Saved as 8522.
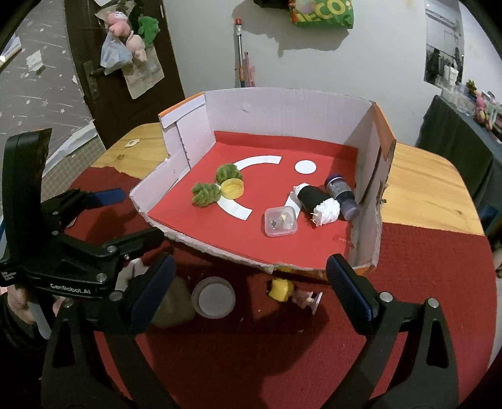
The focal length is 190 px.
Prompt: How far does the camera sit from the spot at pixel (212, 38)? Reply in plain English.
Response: The camera's distance to the spot at pixel (212, 38) comes out to 97.7 centimeters.

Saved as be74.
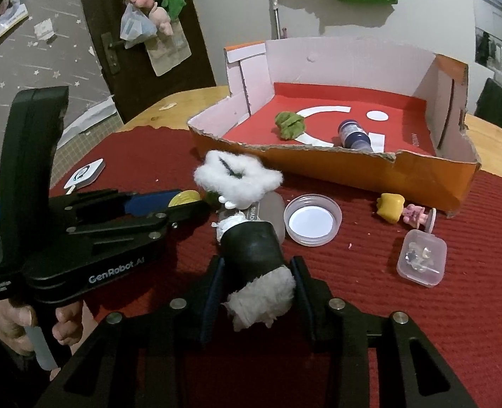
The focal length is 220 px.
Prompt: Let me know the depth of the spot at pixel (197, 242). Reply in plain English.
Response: The range from the camera to the spot at pixel (197, 242) is 16.8 centimeters.

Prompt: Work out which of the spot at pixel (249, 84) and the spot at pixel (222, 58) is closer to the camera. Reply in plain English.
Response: In the depth comparison of the spot at pixel (249, 84) and the spot at pixel (222, 58), the closer one is the spot at pixel (249, 84).

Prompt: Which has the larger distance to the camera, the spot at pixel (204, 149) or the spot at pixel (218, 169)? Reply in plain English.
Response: Between the spot at pixel (204, 149) and the spot at pixel (218, 169), the more distant from the lens is the spot at pixel (204, 149).

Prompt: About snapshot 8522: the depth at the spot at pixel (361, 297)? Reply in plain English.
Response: As far as I can tell, the spot at pixel (361, 297) is 6.6 centimeters from the camera.

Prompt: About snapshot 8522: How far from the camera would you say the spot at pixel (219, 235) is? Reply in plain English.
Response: The spot at pixel (219, 235) appears at a camera distance of 21.4 centimeters.

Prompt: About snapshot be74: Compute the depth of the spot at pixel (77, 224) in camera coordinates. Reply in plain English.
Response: As far as I can tell, the spot at pixel (77, 224) is 13.1 centimeters from the camera.

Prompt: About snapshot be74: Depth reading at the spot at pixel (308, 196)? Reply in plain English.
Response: The camera sees the spot at pixel (308, 196) at a depth of 16.2 centimeters.

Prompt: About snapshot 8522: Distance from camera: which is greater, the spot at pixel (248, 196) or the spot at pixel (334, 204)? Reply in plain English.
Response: Comparing how far the spot at pixel (248, 196) and the spot at pixel (334, 204) are from the camera, the farther is the spot at pixel (248, 196).

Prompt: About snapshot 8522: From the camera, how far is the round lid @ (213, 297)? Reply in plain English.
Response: The photo places the round lid @ (213, 297) at a depth of 16.7 centimeters.

